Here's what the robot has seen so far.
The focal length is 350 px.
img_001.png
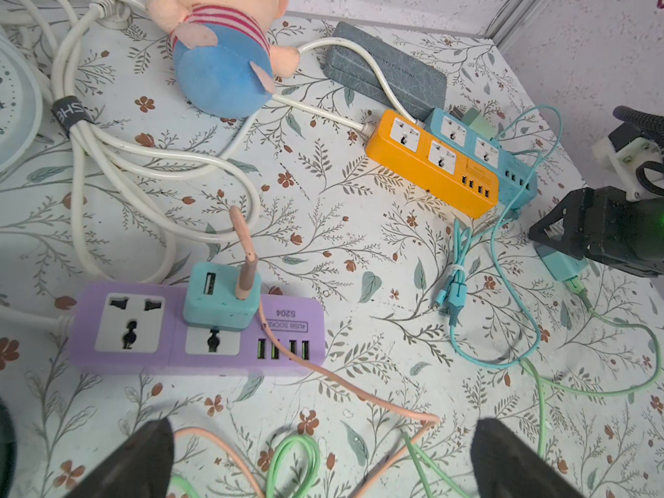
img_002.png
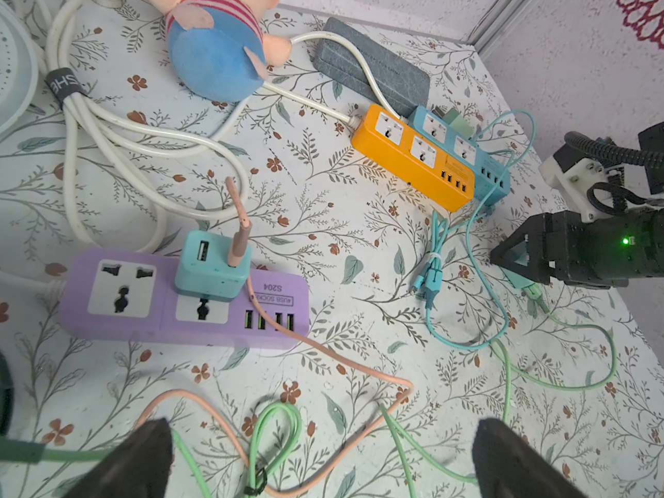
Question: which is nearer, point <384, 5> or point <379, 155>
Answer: Point <379, 155> is closer to the camera.

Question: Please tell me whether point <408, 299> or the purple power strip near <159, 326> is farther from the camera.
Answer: Point <408, 299> is further.

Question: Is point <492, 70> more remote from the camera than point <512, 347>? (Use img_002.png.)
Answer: Yes

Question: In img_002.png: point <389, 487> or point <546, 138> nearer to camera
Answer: Point <389, 487> is closer to the camera.

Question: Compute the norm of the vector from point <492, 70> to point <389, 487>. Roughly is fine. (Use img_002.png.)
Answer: I get 29 inches.

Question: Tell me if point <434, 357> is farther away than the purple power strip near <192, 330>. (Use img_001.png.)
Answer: Yes

